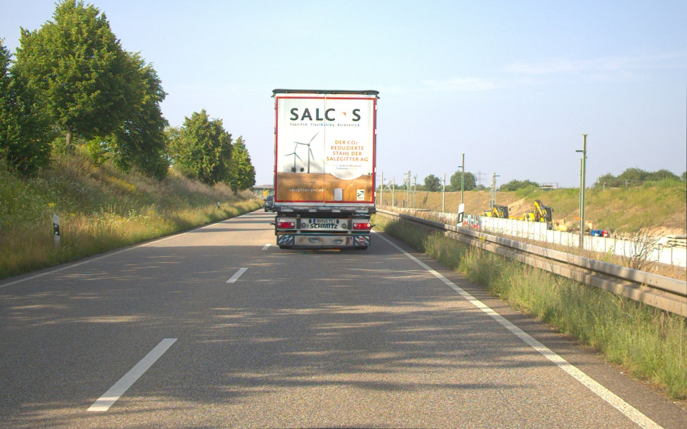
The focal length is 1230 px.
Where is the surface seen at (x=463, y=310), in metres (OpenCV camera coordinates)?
(1.61, 1.31, 16.12)

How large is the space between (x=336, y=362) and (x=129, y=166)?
64.7 metres

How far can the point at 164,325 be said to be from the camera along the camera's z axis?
45.4 feet

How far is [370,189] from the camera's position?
2940cm

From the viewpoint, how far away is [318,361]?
36.2 ft

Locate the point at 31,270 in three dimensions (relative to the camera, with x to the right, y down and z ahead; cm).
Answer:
(-577, 112, 2283)

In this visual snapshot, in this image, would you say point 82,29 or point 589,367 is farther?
point 82,29

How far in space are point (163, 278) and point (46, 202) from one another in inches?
769

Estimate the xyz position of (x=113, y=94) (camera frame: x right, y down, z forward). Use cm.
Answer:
(-1098, -555, 5903)

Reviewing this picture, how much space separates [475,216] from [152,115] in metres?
47.0

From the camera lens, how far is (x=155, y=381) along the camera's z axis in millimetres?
9838

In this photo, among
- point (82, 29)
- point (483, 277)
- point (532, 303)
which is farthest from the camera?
point (82, 29)

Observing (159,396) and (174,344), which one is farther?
(174,344)

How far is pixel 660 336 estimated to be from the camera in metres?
11.2

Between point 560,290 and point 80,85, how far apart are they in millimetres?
45936

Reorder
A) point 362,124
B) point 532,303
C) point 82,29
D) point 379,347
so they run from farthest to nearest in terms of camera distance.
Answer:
point 82,29
point 362,124
point 532,303
point 379,347

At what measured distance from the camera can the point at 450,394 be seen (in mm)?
9360

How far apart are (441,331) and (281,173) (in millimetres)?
15817

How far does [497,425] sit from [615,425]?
0.78 m

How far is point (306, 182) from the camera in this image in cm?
2946

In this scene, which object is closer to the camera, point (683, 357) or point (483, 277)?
point (683, 357)

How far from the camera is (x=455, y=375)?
10319 millimetres

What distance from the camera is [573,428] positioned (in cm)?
800
